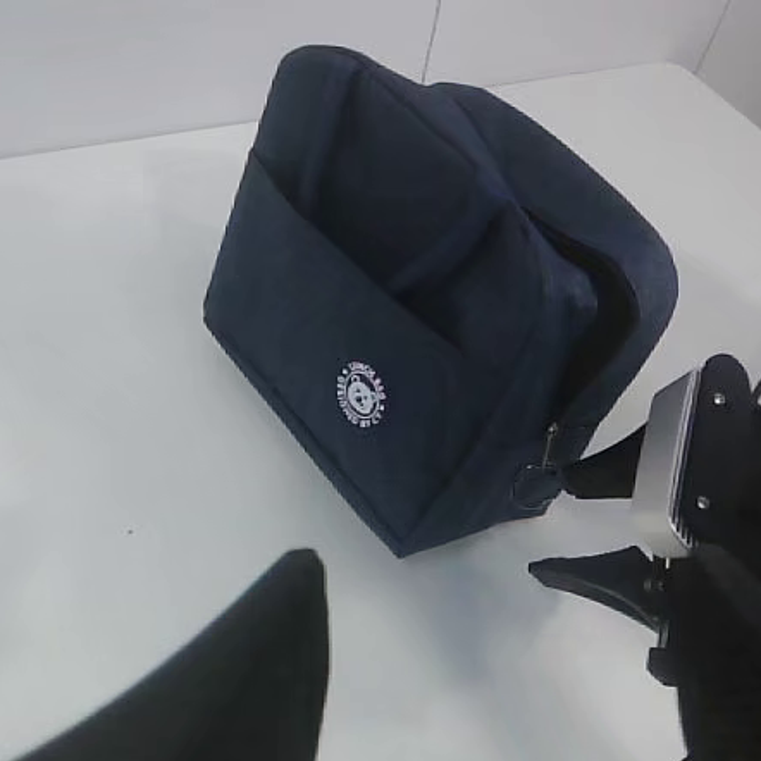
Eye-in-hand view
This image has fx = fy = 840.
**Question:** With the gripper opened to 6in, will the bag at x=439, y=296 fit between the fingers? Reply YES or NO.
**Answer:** NO

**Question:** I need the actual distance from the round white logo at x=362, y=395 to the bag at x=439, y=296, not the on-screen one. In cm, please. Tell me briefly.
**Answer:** Straight-line distance, the round white logo at x=362, y=395 to the bag at x=439, y=296: 7.2cm.

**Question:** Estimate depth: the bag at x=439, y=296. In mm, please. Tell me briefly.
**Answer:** In camera coordinates, the bag at x=439, y=296 has a depth of 389mm.

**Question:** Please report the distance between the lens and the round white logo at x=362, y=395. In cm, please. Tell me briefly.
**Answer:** Along the camera's viewing axis, the round white logo at x=362, y=395 is 42.7cm out.

